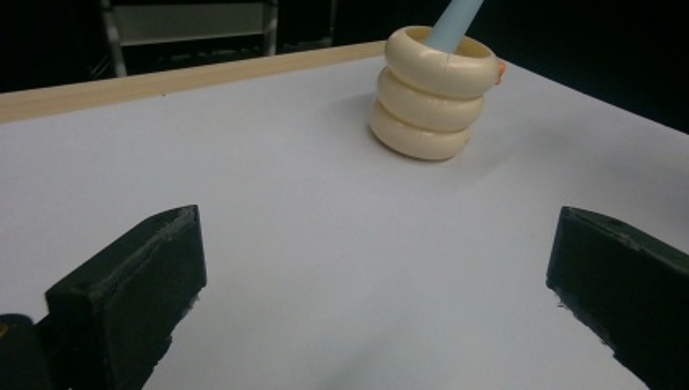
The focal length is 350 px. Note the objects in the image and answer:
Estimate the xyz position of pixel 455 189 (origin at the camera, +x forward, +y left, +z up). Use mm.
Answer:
(317, -100, 5)

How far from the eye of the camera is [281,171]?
0.955 feet

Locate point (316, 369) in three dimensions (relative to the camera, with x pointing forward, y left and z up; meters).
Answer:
(0.175, 0.014, -0.087)

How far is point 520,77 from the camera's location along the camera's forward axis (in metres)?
0.62

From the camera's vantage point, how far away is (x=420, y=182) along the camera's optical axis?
31.5 cm

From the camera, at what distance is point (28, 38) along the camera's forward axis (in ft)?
3.68

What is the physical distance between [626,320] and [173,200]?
24.7cm

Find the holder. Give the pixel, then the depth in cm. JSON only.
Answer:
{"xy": [434, 93], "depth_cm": 29.5}

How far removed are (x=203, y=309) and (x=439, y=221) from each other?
180 mm

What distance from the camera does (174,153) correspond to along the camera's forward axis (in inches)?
11.11

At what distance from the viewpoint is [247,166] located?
0.943 feet

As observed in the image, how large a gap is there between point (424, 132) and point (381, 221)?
10.3 cm

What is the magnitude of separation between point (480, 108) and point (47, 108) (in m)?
0.41

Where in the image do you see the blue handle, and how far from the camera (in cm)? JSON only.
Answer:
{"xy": [455, 20], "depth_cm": 29.9}

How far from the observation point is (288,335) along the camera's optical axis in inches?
7.30

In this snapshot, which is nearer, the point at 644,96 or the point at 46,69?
the point at 644,96

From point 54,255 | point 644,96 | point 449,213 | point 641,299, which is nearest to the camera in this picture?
point 641,299

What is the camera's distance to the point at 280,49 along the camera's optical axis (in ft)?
7.46

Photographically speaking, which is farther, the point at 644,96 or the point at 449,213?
the point at 644,96
